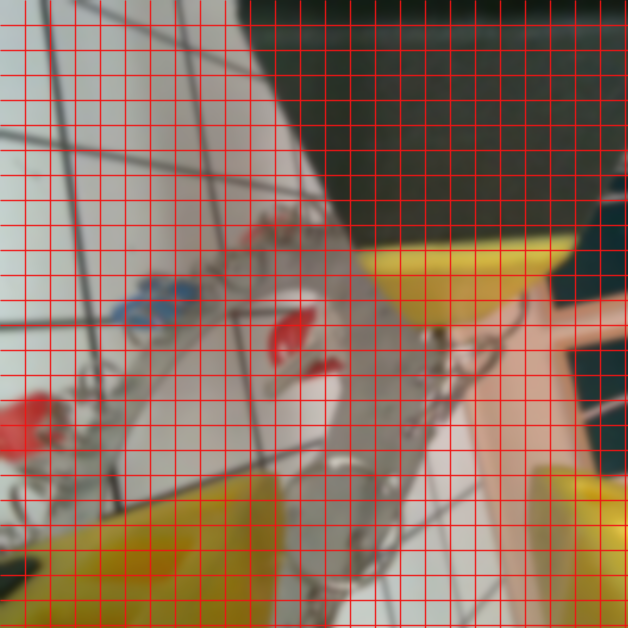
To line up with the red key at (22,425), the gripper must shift left.
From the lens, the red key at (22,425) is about 24.3 cm away.
